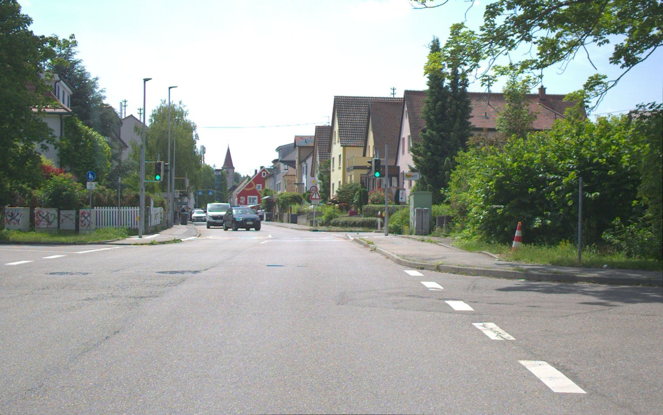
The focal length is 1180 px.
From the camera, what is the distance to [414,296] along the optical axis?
17.6 m

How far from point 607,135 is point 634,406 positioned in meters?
20.2

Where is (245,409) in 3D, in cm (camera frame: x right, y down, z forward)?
(-58, 143, 828)

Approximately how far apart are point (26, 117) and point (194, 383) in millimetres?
34076

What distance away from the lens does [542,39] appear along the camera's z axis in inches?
948

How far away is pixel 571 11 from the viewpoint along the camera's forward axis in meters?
24.0

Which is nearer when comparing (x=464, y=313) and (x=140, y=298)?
(x=464, y=313)

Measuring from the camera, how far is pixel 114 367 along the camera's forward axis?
32.9 ft

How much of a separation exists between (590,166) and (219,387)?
68.4ft

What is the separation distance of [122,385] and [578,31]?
1800 centimetres

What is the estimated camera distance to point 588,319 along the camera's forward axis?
48.1 ft

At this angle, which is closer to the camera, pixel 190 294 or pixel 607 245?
pixel 190 294

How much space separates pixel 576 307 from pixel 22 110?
30.0m

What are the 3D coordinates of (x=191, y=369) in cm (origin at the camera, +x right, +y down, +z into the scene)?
(-117, 139, 999)

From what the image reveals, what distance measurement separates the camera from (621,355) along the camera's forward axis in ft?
37.3

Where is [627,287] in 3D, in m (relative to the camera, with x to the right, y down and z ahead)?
(4.83, 1.36, 19.17)

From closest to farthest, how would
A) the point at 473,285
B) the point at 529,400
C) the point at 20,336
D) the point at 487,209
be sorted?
the point at 529,400, the point at 20,336, the point at 473,285, the point at 487,209

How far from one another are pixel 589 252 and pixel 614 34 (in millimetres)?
5162

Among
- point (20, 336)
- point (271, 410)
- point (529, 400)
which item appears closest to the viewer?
point (271, 410)

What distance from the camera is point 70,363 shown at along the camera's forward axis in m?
10.2

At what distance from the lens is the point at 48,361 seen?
10416 millimetres

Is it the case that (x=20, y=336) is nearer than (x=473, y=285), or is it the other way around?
(x=20, y=336)

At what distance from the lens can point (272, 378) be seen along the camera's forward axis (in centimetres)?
963
